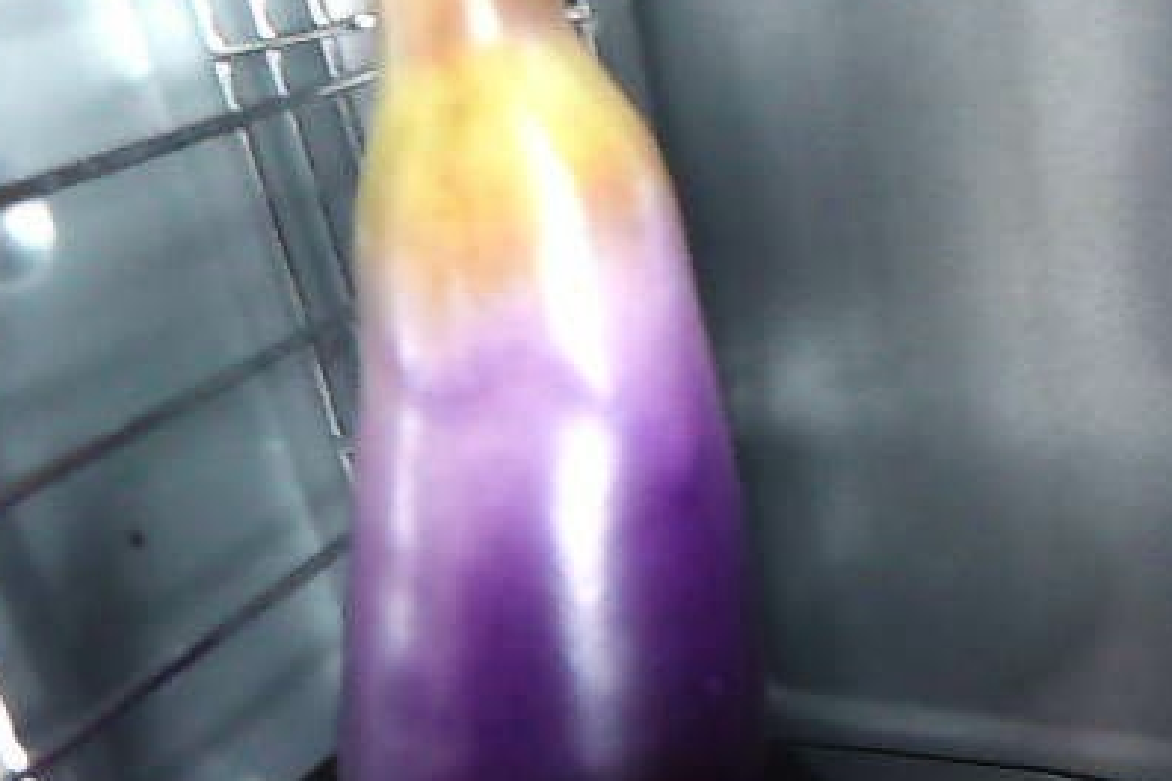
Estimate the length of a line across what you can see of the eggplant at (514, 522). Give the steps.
Physical size ≈ 2.8 cm
Endpoints: (356, 522), (741, 522)
Size in the image = 741 − 356 = 385 px
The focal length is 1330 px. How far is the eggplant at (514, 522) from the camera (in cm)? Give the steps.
Depth = focal length × physical size ÷ size in the image = 1330 × 2.8 ÷ 385 = 9.7 cm
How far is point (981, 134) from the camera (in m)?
0.23
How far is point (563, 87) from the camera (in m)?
0.10
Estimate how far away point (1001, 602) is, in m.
0.27
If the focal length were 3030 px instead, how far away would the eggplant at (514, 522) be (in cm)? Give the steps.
Depth = focal length × physical size ÷ size in the image = 3030 × 2.8 ÷ 385 = 22.0 cm
